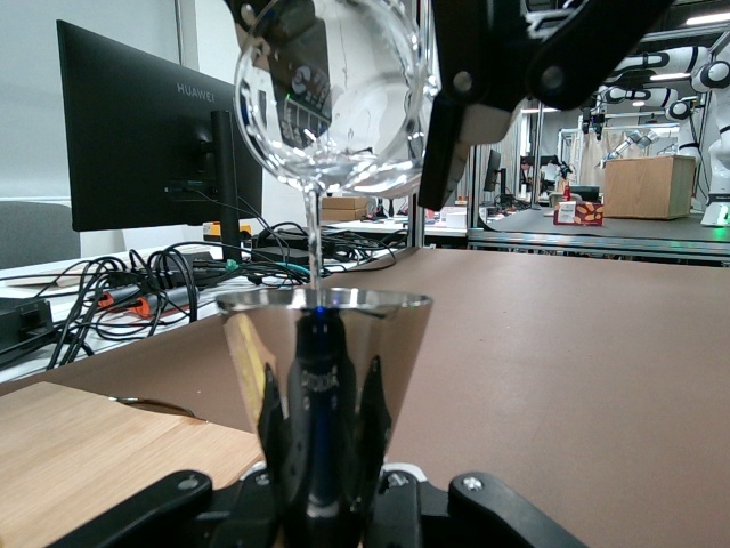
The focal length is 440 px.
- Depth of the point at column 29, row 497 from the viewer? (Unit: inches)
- 9.2 inches
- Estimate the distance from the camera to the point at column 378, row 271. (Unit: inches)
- 37.7 inches
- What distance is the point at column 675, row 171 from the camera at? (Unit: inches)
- 94.7 inches
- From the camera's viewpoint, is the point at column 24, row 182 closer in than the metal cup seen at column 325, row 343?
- no
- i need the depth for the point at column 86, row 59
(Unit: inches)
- 27.6 inches
